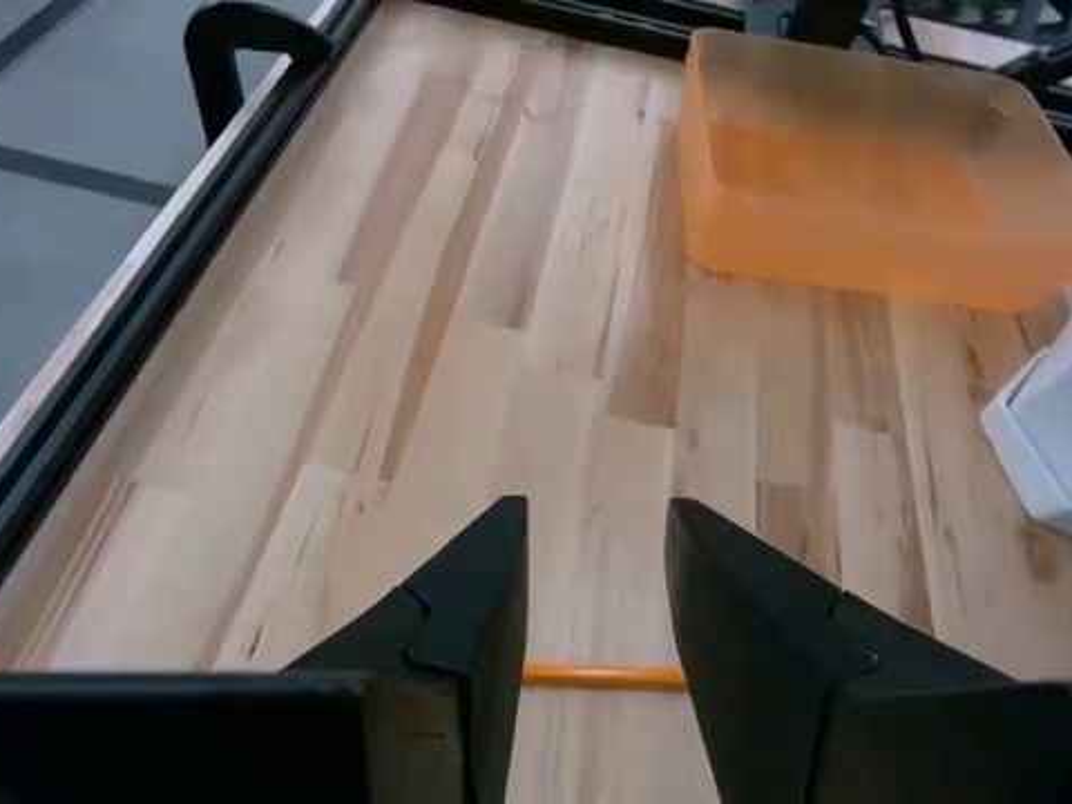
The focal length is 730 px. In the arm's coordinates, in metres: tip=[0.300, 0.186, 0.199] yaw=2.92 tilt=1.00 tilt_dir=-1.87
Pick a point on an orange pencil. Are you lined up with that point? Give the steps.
Orange pencil: at (599, 677)
Spot straight below the gripper: (511, 787)
Gap right in the image ≈ 0.037 m
Gap up in the image ≈ 0.042 m
Image right, in the arm's axes = (cos(yaw), sin(yaw)) = (cos(2.92), sin(2.92)) = (-0.976, 0.220)
Image up, in the arm's axes = (-sin(yaw), cos(yaw)) = (-0.220, -0.976)
Move = gap right · image right + gap up · image up = 0.037 · (-0.976, 0.220) + 0.042 · (-0.220, -0.976) = (-0.045, -0.033) m
Target = tip + move = (0.300, 0.186) + (-0.045, -0.033) = (0.255, 0.153) m
Distance to move = √((-0.045)² + (-0.033)²) = 0.056 m
Lined up (within 0.02 m)? 0.056 ≥ 0.02, so no
